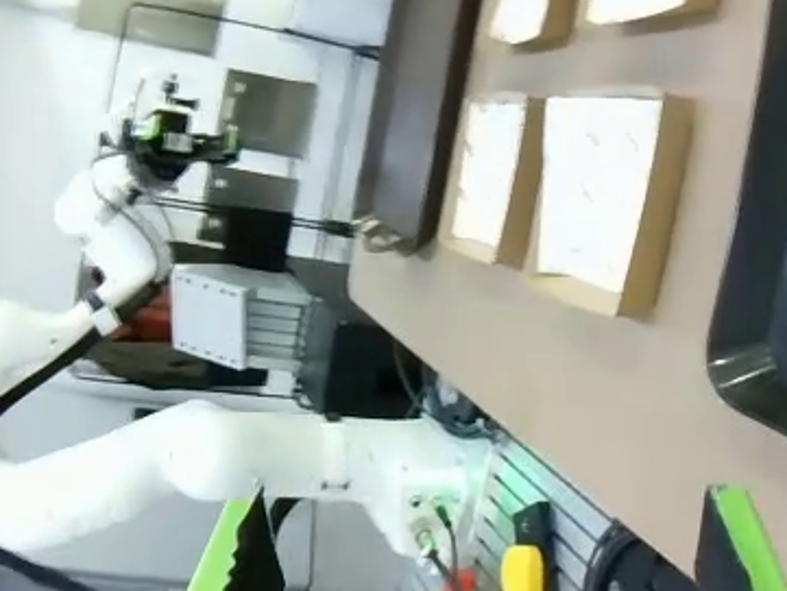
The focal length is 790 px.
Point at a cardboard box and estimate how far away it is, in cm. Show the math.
Pixel: (613, 140)
Endpoints: (589, 310), (623, 88)
Span in the image = √((623 − 589)² + (310 − 88)²) = 225 px
Actual span ≈ 15.1 cm
Distance from the camera = focal length × actual span ÷ span in the image = 790 × 15.1 ÷ 225 = 53.0 cm
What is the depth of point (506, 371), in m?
0.657
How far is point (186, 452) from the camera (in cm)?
88.1
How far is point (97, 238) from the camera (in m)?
1.003
